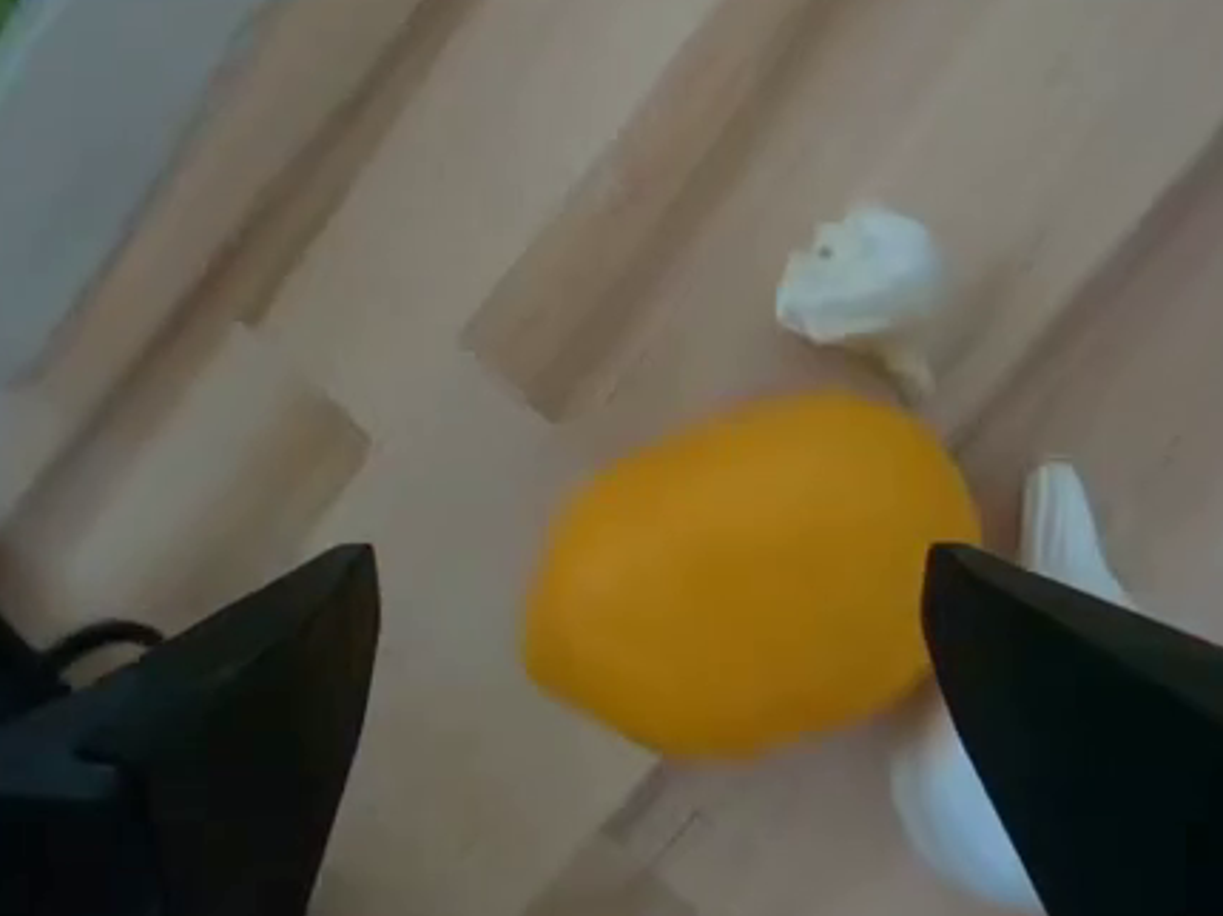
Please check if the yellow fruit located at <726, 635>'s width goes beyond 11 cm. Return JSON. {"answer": false}
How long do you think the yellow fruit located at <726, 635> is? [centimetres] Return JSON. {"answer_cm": 8.0}
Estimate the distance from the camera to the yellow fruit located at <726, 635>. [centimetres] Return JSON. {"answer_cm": 14.6}
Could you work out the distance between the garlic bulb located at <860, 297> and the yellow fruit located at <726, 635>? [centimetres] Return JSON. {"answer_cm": 6.3}
